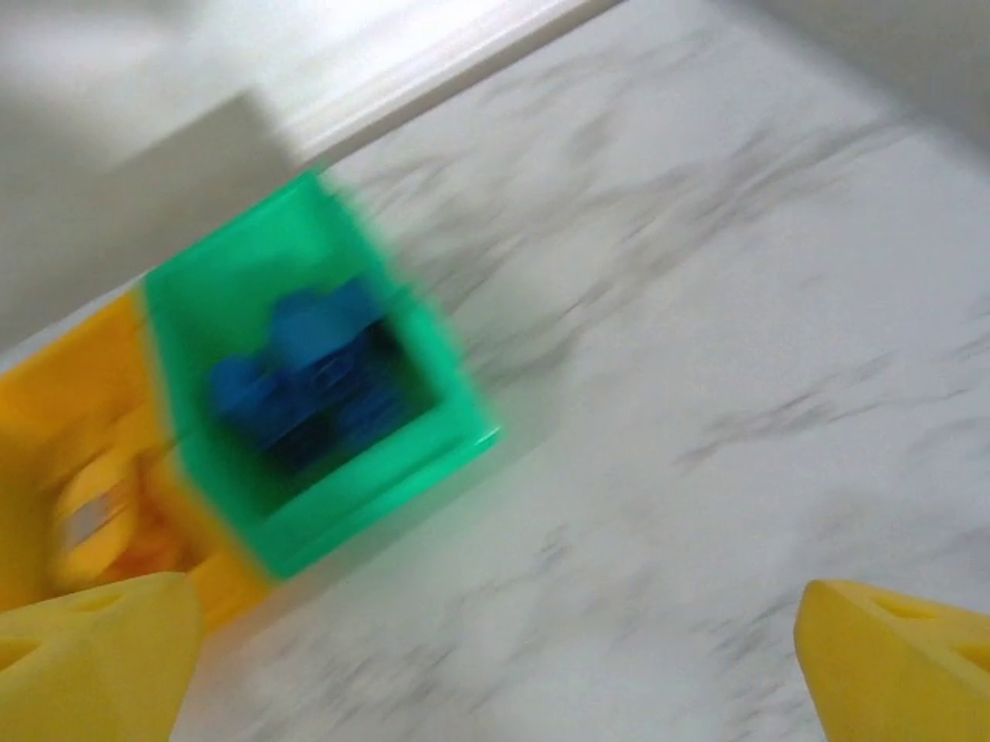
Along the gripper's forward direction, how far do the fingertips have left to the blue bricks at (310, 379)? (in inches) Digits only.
7.7
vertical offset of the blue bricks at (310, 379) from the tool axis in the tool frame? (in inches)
2.1 down
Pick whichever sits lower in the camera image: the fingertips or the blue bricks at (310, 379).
the fingertips
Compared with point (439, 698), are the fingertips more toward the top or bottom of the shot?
top
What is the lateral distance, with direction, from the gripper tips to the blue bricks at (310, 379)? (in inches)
3.6 to the left
